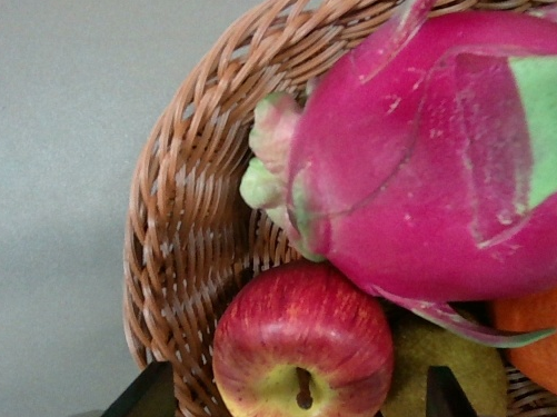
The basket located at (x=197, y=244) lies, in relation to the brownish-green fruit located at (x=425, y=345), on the left side of it in the image.
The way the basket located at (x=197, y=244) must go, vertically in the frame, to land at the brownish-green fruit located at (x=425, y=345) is down.
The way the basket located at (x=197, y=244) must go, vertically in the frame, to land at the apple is down.
